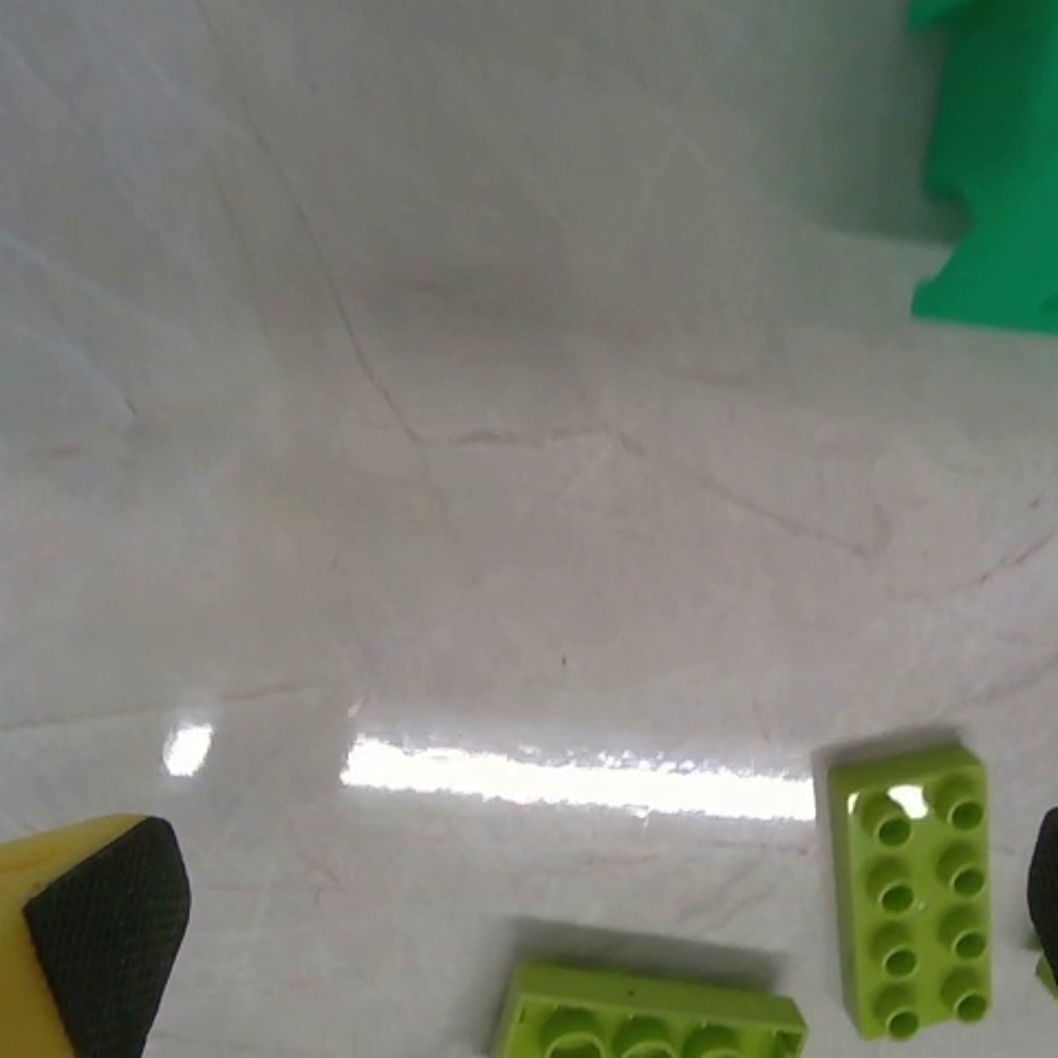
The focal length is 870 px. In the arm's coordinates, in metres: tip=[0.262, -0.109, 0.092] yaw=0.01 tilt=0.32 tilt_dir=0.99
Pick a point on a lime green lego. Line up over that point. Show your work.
Lime green lego: pixel (565, 1012)
Going straight down, the gripper lands at: (530, 639)
Error right in the picture ~ 0.004 m
Error up in the picture ~ -0.079 m
Picture right, in the arm's axes = (cos(yaw), sin(yaw)) = (cos(0.01), sin(0.01)) = (1.000, 0.010)
Picture up, in the arm's axes = (-sin(yaw), cos(yaw)) = (-0.010, 1.000)
Move = error right * picture right + error up * picture up = 0.004 * (1.000, 0.010) + (-0.079) * (-0.010, 1.000) = (0.005, -0.079) m
Target = tip + move = (0.262, -0.109) + (0.005, -0.079) = (0.267, -0.188) m
Distance to move = sqrt(0.005**2 + (-0.079)**2) = 0.079 m
Lined up before the move (within 0.02 m)? 0.079 >= 0.02, so no
